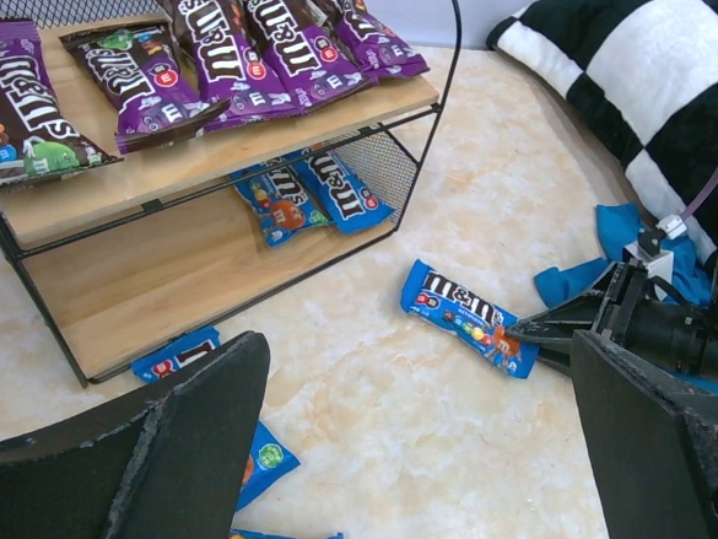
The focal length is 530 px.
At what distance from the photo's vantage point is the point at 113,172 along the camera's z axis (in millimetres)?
294

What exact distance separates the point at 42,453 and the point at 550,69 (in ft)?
2.484

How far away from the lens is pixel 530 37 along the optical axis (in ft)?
2.333

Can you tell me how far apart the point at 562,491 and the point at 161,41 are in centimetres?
43.4

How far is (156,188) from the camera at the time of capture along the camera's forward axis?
29.9cm

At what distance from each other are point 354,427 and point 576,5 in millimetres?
610

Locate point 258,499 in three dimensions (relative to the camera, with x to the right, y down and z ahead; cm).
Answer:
(-6.9, 15.9, 37.6)

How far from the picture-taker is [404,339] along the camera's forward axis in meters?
0.468

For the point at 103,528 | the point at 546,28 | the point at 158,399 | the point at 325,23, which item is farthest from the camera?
the point at 546,28

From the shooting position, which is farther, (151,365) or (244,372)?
(151,365)

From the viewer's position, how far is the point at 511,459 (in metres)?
0.421

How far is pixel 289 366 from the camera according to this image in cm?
43.5

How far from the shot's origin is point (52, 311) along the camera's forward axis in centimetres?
41.3

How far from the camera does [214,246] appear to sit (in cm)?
46.9

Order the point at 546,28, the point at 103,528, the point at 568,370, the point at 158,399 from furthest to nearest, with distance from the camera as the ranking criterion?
1. the point at 546,28
2. the point at 568,370
3. the point at 158,399
4. the point at 103,528

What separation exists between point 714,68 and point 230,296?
0.550 m

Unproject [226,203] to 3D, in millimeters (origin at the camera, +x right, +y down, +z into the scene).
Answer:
(-118, -60, 496)

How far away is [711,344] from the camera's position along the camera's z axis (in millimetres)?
377

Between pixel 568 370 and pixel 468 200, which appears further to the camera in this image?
pixel 468 200

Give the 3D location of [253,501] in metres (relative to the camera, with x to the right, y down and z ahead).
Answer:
(-0.072, 0.161, 0.375)

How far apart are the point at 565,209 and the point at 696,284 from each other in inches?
6.46

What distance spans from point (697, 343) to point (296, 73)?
35.6 cm

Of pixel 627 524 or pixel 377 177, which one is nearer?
pixel 627 524
